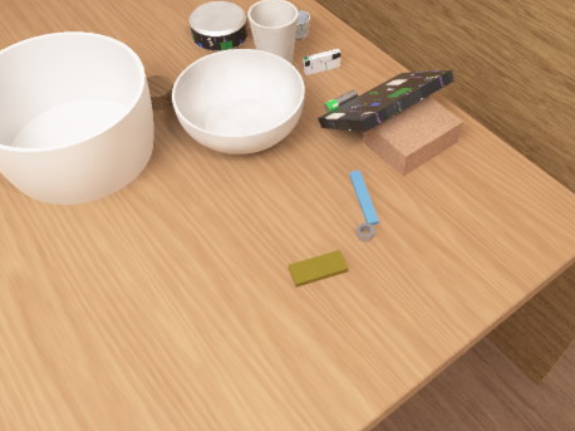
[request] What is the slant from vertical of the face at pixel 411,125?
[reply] Around 90 deg.
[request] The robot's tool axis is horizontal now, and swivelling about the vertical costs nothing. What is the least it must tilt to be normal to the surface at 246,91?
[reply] Around 51 deg.
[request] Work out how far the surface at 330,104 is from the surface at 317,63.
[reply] Around 85 millimeters.
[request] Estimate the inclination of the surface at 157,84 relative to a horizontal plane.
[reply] Around 0 deg.
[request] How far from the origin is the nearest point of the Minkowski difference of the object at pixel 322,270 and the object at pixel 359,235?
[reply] Around 29 millimeters.
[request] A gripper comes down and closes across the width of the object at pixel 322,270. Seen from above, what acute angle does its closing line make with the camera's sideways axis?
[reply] Around 75 deg.
